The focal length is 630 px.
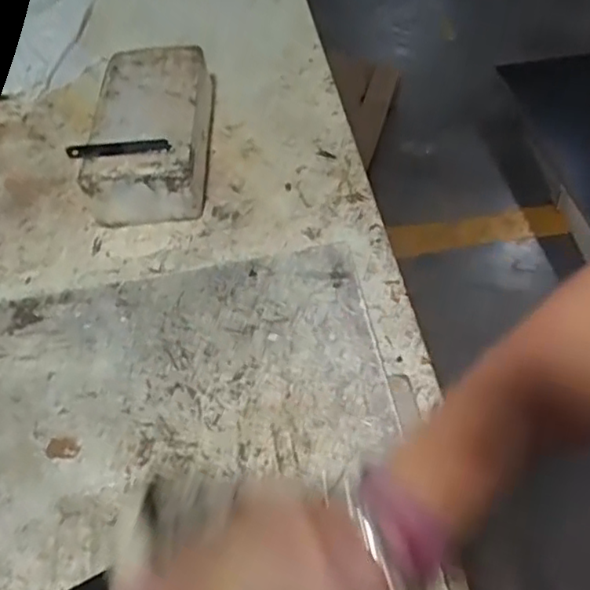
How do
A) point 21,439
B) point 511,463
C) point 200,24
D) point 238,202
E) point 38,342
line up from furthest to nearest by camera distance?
1. point 200,24
2. point 238,202
3. point 38,342
4. point 21,439
5. point 511,463

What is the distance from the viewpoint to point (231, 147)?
67.4 cm

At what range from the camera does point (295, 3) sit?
0.86 metres

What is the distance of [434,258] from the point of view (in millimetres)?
1720

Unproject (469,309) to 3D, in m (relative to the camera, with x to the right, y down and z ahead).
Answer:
(0.502, 0.042, 1.804)

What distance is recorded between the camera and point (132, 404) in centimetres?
47.2

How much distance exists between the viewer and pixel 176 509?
0.37 meters

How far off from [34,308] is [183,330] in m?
0.14

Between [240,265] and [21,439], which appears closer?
[21,439]

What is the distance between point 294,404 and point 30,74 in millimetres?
581

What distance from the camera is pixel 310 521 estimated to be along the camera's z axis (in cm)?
27.9

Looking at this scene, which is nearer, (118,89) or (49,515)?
(49,515)

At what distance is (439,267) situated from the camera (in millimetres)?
1735

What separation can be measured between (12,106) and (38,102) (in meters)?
0.03

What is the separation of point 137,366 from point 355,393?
0.17 metres

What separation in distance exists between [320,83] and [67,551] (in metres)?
0.57

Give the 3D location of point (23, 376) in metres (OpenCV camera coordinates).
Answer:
(-0.215, 0.065, 0.497)

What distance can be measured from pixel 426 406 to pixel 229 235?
0.25 metres

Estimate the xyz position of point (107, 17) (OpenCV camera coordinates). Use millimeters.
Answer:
(-257, -380, 860)

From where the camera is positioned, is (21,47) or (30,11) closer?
(21,47)

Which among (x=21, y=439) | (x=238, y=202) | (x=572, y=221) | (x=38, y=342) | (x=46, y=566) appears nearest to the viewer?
(x=46, y=566)

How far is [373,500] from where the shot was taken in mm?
288

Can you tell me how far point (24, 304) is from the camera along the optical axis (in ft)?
1.78
